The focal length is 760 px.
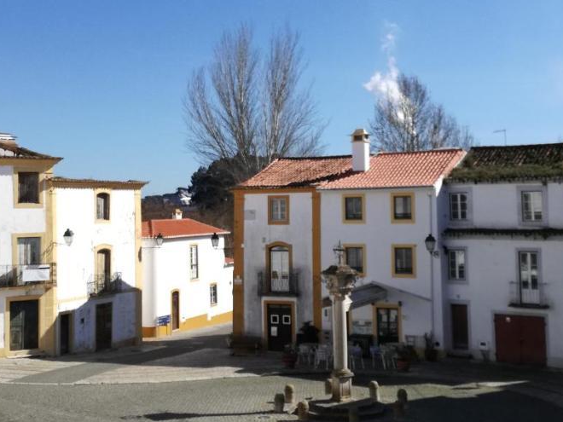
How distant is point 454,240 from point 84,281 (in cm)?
1654

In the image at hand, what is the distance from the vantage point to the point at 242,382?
27.6 metres

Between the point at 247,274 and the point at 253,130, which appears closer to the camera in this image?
the point at 247,274

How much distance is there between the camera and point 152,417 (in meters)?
22.0

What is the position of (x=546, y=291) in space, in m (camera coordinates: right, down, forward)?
(10.31, 3.11, 29.52)

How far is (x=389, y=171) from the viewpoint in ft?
112

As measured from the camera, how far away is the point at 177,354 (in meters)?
34.9

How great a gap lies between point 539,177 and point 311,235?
10.5 meters

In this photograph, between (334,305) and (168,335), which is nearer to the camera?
(334,305)

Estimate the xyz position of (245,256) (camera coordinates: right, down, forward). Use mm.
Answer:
(-1708, 2126, 36352)

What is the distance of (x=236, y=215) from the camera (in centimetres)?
3689

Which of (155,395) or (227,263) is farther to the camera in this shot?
(227,263)

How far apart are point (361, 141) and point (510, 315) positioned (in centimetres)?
1013

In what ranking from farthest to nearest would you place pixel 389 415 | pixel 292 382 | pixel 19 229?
pixel 19 229
pixel 292 382
pixel 389 415

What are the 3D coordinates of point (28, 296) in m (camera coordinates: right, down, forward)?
(-10.68, 3.58, 32.70)

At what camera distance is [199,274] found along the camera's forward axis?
47.1 meters

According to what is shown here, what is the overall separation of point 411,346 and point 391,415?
1019 centimetres

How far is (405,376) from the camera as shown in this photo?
2887 cm

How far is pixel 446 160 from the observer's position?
33.4 m

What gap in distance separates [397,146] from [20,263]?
2664cm

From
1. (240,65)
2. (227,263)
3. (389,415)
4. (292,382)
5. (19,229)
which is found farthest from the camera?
(227,263)

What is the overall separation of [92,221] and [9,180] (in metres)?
4.39

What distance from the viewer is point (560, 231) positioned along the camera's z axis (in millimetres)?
28913
